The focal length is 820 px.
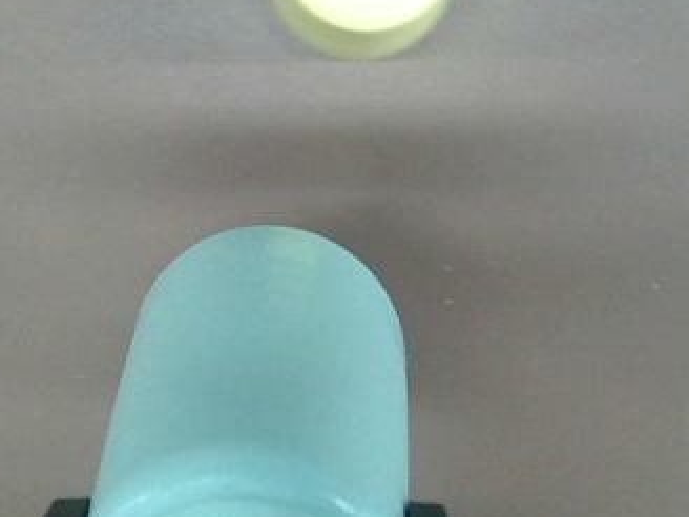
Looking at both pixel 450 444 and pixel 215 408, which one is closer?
pixel 215 408

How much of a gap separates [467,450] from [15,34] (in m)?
0.268

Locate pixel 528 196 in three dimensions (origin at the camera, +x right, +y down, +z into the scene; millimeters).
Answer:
(77, -26, 346)

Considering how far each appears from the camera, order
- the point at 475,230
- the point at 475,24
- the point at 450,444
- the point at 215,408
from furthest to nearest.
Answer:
the point at 450,444 → the point at 475,230 → the point at 475,24 → the point at 215,408

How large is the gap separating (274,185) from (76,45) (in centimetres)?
10.0

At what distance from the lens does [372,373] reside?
0.165 metres

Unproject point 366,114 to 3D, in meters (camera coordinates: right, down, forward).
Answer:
(0.009, -0.060, 0.338)

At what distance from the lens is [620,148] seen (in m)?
0.341

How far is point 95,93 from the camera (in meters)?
0.335

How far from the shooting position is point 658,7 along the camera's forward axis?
12.88 inches

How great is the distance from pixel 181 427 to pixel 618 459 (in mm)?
291

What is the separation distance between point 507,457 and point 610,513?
0.057m

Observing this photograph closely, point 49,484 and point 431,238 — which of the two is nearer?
point 431,238

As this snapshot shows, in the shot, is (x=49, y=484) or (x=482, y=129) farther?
(x=49, y=484)

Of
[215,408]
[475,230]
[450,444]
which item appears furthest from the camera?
[450,444]

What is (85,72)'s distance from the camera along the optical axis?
33.3cm

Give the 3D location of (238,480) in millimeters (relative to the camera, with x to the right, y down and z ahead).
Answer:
(-16, 34, 126)

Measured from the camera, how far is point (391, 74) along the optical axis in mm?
334

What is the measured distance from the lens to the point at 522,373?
1.201ft

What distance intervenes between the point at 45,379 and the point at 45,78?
0.136 m

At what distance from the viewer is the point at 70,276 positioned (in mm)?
355

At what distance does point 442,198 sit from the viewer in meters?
0.346

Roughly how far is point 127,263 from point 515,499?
20.8cm
